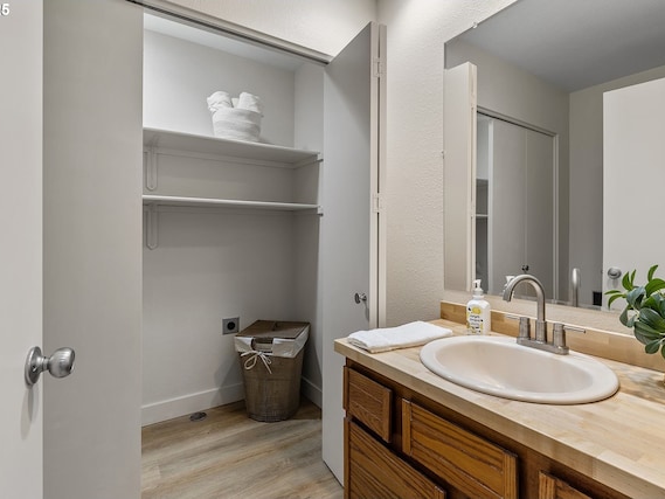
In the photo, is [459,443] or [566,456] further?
[459,443]

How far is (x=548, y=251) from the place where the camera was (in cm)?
120

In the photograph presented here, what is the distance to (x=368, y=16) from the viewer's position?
6.14 feet

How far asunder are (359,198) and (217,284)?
1.42m

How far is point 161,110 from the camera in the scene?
221 centimetres

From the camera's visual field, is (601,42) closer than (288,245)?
Yes

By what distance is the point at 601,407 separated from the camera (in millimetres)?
706

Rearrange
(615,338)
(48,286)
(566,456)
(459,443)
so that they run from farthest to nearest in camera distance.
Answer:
(48,286)
(615,338)
(459,443)
(566,456)

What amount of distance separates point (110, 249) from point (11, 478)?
0.88 metres

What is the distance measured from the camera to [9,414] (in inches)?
21.1

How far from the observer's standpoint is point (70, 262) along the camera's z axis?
3.95ft

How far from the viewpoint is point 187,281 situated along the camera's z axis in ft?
7.63

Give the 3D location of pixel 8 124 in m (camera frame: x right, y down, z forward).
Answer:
(-0.52, -0.20, 0.55)

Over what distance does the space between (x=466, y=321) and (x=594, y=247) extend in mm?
469

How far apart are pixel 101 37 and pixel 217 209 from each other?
126 cm

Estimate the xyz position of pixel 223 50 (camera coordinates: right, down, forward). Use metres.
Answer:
(-0.76, -1.38, 2.40)

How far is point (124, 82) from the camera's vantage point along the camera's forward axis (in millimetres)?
1291

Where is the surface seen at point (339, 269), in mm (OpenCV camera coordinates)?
(32, 95, 1643)

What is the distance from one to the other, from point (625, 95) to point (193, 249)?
7.50 feet

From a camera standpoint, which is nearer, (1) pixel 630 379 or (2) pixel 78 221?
(1) pixel 630 379

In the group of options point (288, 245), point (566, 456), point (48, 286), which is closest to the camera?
point (566, 456)

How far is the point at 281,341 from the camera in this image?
219 centimetres

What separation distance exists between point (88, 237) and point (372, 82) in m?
1.21
